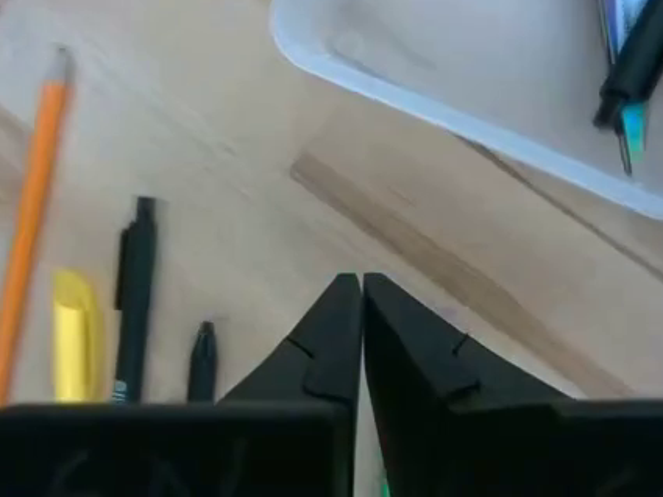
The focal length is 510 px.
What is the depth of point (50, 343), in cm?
19.0
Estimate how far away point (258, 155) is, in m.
0.180
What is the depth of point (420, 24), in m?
0.172
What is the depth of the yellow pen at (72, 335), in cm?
17.0
